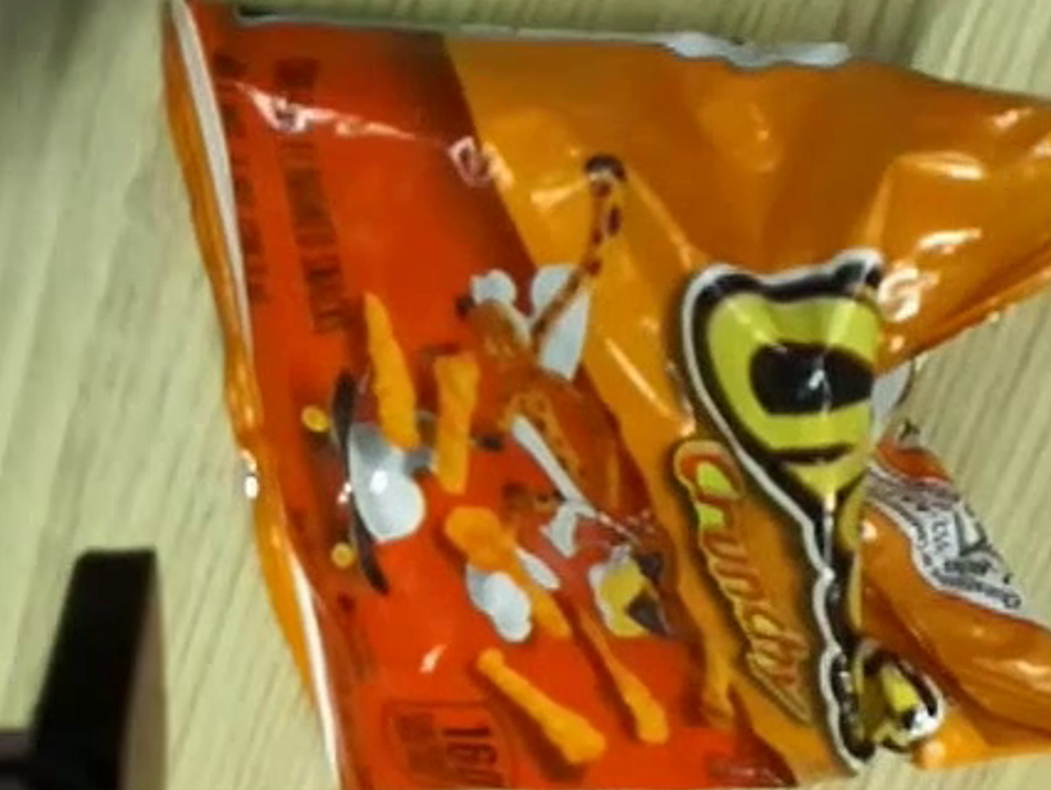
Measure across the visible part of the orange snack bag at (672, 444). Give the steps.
True size ≈ 9.9 cm
Opposite edges: (646, 789), (704, 40)
Size in pixels = √((704 − 646)² + (789 − 40)²) = 751 px
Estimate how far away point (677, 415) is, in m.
0.204
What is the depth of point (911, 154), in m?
0.189
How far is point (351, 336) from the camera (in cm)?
22.7
